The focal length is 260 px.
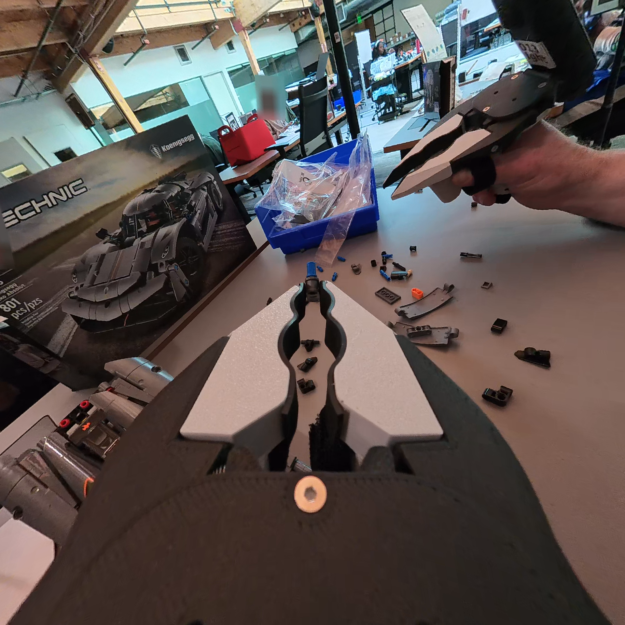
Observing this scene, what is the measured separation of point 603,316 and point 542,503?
172 mm

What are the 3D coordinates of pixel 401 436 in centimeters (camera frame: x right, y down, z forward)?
(2.1, 3.0, 6.3)

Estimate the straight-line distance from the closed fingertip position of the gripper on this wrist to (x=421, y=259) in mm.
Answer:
271

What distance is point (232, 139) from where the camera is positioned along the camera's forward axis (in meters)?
2.368

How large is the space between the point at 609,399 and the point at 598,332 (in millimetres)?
63

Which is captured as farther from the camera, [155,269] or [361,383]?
[155,269]

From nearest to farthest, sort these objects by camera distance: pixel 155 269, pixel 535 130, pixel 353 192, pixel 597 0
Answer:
pixel 535 130 → pixel 155 269 → pixel 353 192 → pixel 597 0

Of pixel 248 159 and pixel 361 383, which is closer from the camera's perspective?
pixel 361 383

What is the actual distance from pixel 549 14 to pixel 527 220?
212mm

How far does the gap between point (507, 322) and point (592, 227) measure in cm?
18.7

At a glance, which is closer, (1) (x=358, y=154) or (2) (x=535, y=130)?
(2) (x=535, y=130)

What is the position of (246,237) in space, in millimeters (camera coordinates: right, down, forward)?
(-144, -162, 570)

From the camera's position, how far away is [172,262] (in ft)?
1.495

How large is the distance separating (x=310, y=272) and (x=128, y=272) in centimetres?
38.8

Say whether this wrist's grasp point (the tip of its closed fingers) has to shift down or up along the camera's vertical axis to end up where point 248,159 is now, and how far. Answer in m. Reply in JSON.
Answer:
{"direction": "up", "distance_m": 1.403}

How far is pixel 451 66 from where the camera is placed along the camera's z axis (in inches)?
49.72

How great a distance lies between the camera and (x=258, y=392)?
7.4cm

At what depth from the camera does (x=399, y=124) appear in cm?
465.6

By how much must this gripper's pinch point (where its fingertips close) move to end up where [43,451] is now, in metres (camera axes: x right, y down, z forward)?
(-0.184, 0.111, 0.028)

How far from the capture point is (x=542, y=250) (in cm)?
30.3

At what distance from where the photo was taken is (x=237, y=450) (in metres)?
0.059

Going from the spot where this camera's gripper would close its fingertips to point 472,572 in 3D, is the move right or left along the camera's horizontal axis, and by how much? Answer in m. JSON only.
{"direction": "right", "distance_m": 0.024}

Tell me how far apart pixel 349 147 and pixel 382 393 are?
671 mm

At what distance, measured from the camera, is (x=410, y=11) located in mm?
1503

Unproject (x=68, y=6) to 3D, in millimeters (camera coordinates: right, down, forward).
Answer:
(-3991, -5001, 4283)

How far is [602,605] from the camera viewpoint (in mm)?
126

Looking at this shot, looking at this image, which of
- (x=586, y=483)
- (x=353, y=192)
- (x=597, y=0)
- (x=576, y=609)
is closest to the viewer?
(x=576, y=609)
